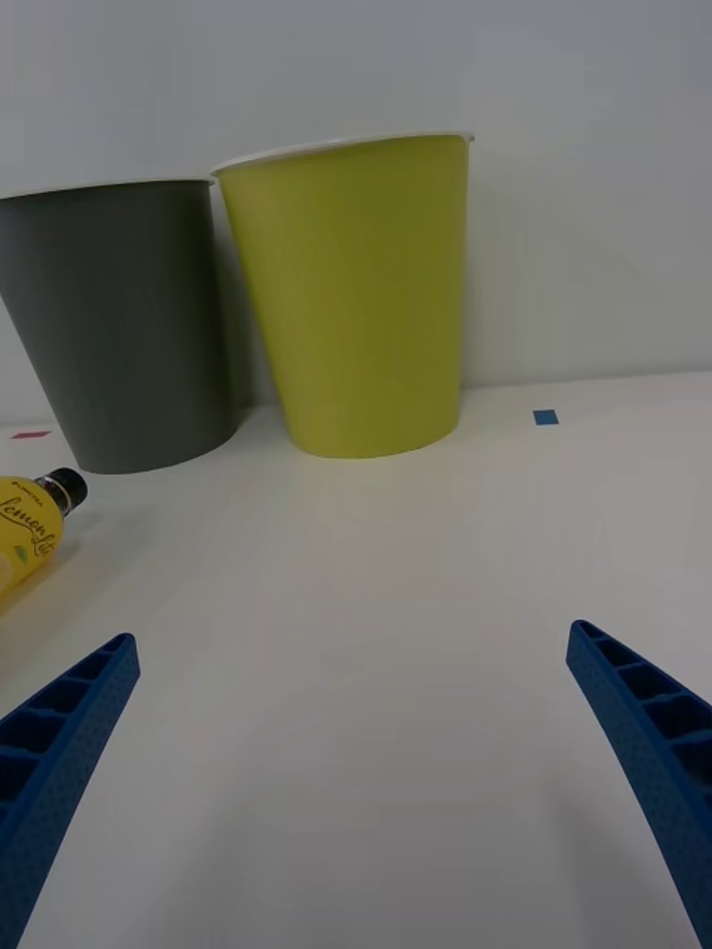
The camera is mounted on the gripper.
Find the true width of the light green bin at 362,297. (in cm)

17.3 cm

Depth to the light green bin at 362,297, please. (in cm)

The camera is 42.4 cm from the light green bin at 362,297.

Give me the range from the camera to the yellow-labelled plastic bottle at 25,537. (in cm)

About 34.5 cm.

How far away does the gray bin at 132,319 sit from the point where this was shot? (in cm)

Looks like 46.5 cm.

